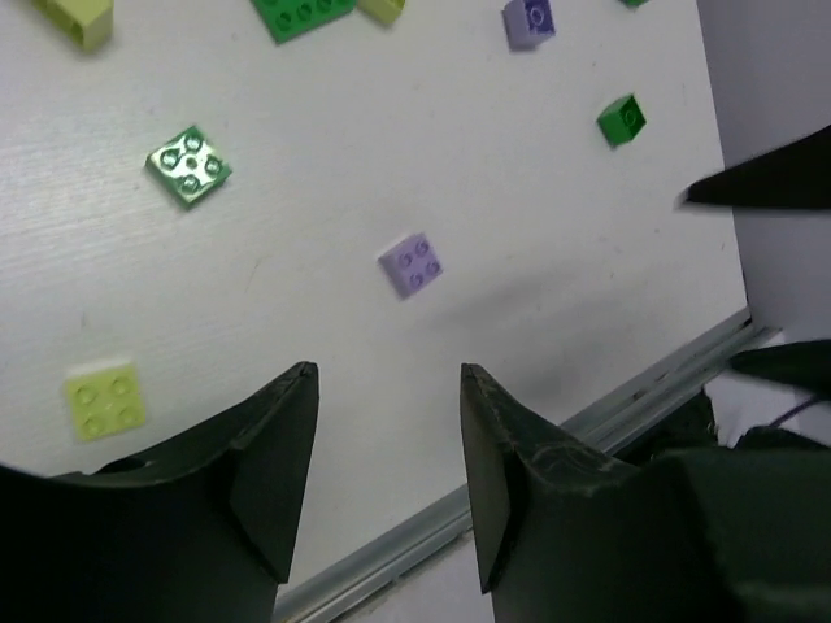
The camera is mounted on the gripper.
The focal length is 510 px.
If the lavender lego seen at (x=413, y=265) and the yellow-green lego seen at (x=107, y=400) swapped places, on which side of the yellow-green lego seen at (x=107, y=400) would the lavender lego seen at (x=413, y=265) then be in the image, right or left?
left
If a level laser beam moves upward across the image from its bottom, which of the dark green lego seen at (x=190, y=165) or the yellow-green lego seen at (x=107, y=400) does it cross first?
the yellow-green lego
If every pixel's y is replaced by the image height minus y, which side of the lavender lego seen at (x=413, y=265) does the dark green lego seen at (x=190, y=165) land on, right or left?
left
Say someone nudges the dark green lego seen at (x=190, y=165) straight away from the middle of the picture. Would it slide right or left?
left
